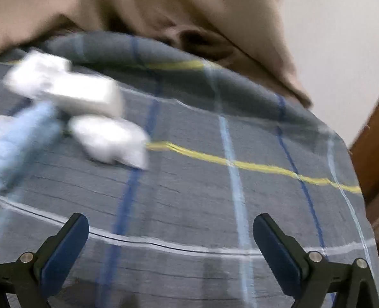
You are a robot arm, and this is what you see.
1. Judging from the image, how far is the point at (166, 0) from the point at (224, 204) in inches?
15.5 inches
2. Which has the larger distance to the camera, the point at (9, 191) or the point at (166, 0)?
the point at (166, 0)
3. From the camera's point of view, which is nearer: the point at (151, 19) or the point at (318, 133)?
the point at (318, 133)
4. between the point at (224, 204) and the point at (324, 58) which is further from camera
the point at (324, 58)
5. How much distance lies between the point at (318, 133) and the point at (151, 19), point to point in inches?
15.0 inches
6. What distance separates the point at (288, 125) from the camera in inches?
11.8 inches
